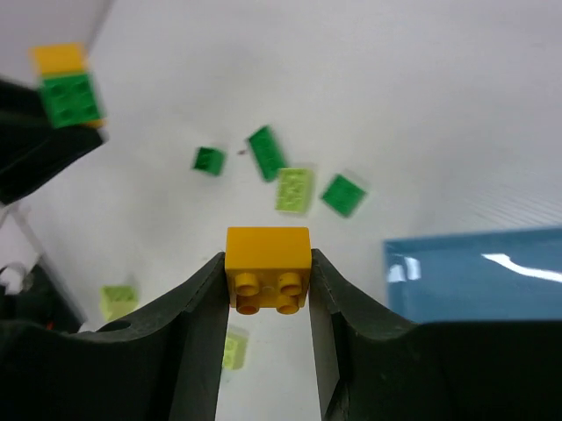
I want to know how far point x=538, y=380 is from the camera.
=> 1.2 inches
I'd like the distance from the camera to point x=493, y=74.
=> 12.0 inches
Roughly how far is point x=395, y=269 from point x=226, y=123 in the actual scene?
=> 11.6 inches
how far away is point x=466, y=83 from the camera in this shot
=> 12.4 inches
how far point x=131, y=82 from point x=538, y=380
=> 26.8 inches
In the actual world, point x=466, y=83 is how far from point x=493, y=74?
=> 0.9 inches
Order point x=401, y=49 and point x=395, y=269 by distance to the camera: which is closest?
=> point x=395, y=269
